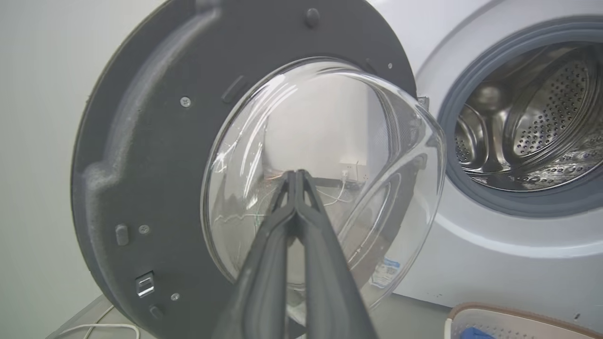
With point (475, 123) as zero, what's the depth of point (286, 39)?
-50.2 centimetres
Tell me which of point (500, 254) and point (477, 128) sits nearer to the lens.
Point (500, 254)
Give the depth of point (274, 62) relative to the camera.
20.8 centimetres
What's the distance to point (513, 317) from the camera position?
42.4 centimetres
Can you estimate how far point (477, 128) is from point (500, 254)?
42.2 centimetres
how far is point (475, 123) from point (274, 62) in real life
77.2 centimetres
